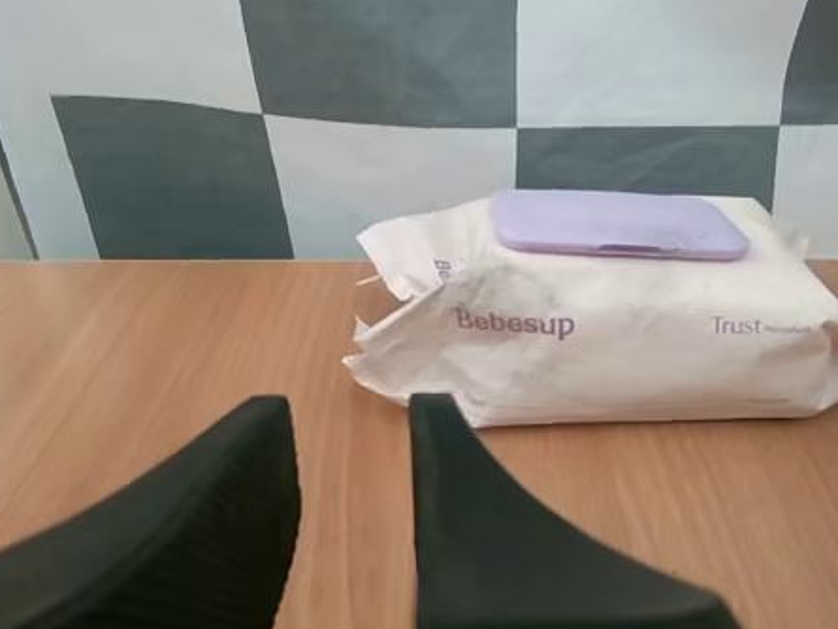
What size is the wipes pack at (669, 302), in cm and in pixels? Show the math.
Real size ≈ 18.2 cm
Edge pixels: (394, 311), (837, 298)
Size in pixels = √((837 − 394)² + (311 − 298)²) = 443 px
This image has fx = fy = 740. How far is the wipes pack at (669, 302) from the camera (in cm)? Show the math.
Depth = focal length × real size / size in pixels = 740 × 18.2 / 443 = 30.4 cm
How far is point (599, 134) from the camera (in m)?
0.427
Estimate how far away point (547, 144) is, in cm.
42.9
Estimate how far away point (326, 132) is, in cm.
43.6
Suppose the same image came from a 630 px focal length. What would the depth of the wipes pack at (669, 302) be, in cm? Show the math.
Depth = focal length × real size / size in pixels = 630 × 18.2 / 443 = 25.9 cm
